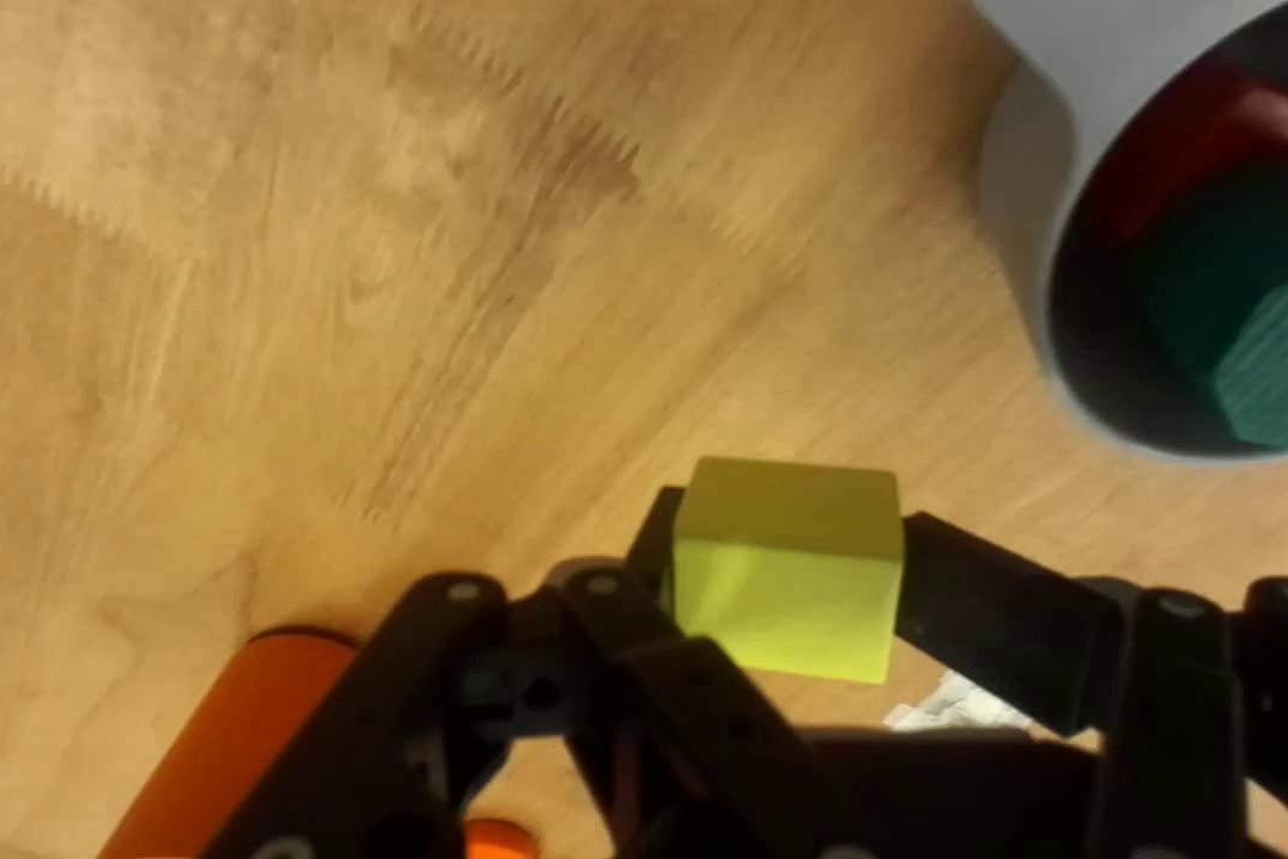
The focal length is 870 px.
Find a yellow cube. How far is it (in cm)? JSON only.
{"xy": [785, 615], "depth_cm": 13.6}
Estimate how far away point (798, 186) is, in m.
0.194
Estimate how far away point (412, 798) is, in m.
0.084
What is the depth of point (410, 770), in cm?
9.0
